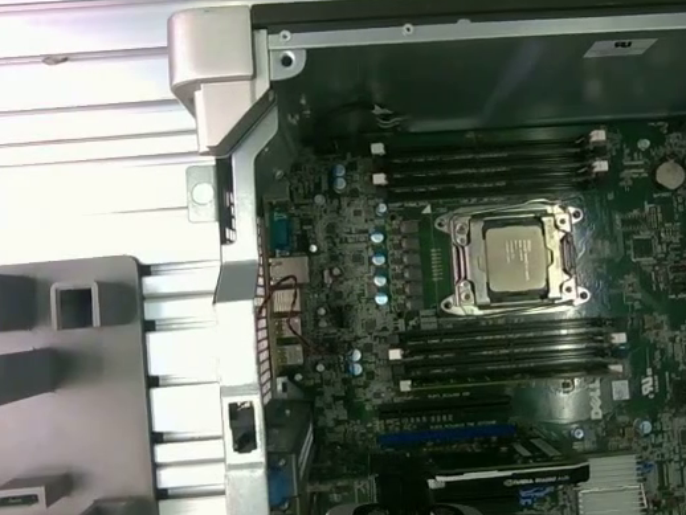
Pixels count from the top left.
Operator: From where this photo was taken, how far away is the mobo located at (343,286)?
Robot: Around 35.7 centimeters
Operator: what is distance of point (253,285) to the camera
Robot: Around 21.3 centimeters
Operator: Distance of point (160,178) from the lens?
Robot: Around 38.5 centimeters
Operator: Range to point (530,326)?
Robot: Around 34.9 centimeters
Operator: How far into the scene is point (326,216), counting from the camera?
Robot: Around 36.1 centimeters
